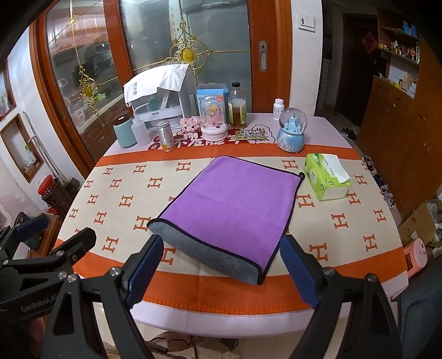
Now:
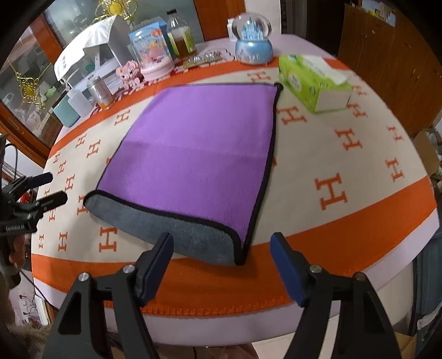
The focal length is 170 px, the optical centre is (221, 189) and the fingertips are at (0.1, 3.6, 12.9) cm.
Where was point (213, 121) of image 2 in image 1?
[256, 195]
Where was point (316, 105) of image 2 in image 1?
[323, 196]
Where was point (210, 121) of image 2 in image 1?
[253, 195]
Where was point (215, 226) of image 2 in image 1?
[248, 261]
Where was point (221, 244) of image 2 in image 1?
[251, 271]
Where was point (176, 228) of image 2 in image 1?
[224, 258]
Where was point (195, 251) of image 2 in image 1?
[234, 273]
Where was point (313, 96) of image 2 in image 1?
[321, 190]
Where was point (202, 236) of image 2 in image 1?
[240, 265]
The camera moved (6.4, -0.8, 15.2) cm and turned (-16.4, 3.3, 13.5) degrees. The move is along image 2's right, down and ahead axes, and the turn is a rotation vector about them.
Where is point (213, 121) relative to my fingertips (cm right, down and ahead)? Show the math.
Same point in image 1: (256, 195)
Lens distortion: small
Without the rotation = (256, 195) rotated by (16.4, -3.3, -13.5) degrees = (242, 138)
Shift in x = 242 - 213 = 29 px
Pixels from centre = 242 - 221 = 21 px
Depth = (focal length * move right - pixels from centre * move ahead) / shift = (170 * 6.4 - 21 * 15.2) / 29 = (1088 - 319.2) / 29 = 768.8 / 29 = 26.5 cm
Right of the camera ~ -1.3 cm
Down from the camera ~ -11.3 cm
Offset = (right, down, depth) - fingertips = (-1.3, -11.3, 26.5) - (0.1, 3.6, 12.9) = (-1.4, -14.9, 13.6) cm
Would the fingertips close on that exact spot? no
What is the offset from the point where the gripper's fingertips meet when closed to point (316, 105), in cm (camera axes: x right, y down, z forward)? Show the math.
Same point in image 1: (323, 196)
Lens distortion: too large to triangulate
Estimated depth ~ 23.5 cm
Right of the camera ~ 16.6 cm
Down from the camera ~ -14.8 cm
Offset = (right, down, depth) - fingertips = (16.6, -14.8, 23.5) - (0.1, 3.6, 12.9) = (16.5, -18.4, 10.6) cm
Would the fingertips close on that exact spot? no
